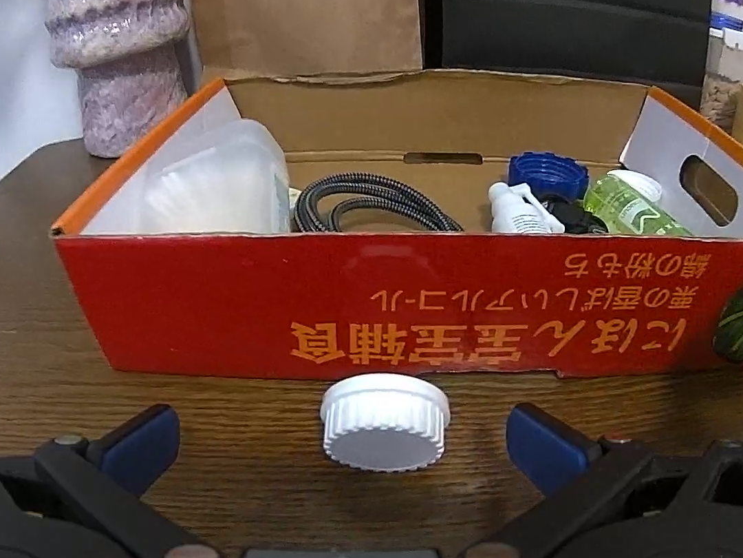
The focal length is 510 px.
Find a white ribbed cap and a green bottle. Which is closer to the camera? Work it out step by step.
White ribbed cap: at (385, 432), depth ≈ 14.1 cm
Green bottle: at (633, 211), depth ≈ 24.3 cm
Comparison: 14.1 < 24.3
Closer to the camera: white ribbed cap
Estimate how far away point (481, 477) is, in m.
0.16
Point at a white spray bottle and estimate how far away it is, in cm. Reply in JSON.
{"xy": [519, 215], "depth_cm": 24.3}
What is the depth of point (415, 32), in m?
0.40
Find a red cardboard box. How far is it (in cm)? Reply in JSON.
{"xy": [223, 318], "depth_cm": 18.0}
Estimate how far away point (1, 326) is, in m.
0.24
